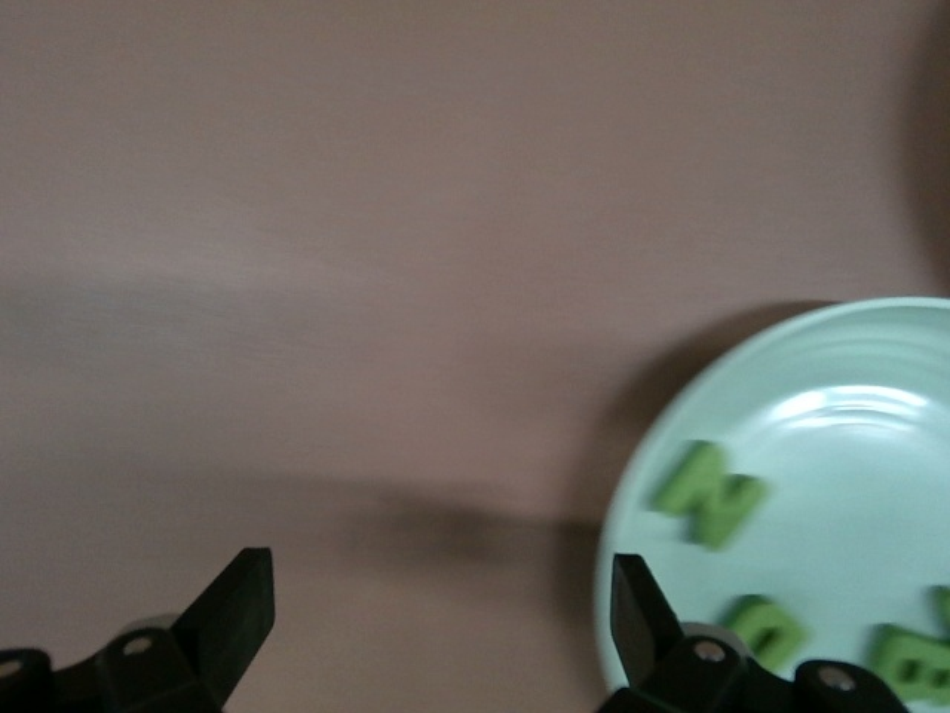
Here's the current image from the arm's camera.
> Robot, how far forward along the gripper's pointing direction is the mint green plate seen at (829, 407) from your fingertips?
51mm.
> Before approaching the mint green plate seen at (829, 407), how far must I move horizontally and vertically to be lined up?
Right by 139mm / up by 41mm.
